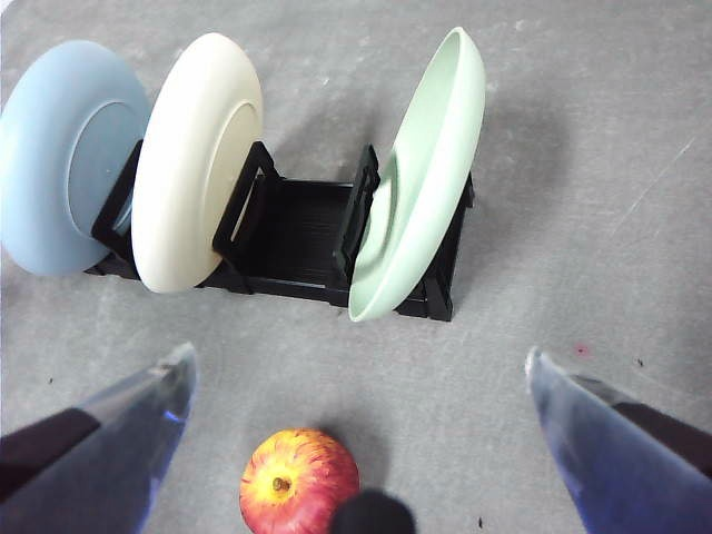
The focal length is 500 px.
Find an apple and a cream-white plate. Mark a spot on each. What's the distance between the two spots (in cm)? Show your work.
Apple: at (297, 477), depth ≈ 30.1 cm
Cream-white plate: at (206, 117), depth ≈ 31.1 cm
Difference in the image plane ≈ 22.6 cm
Depth difference = 31.1 − 30.1 = 1.0 cm
Straight-line distance = √(difference in the image plane² + depth difference²) = √(22.6² + 1.0²) = 22.6 cm
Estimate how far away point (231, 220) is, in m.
0.40
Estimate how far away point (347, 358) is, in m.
0.40
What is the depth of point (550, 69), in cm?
47.4
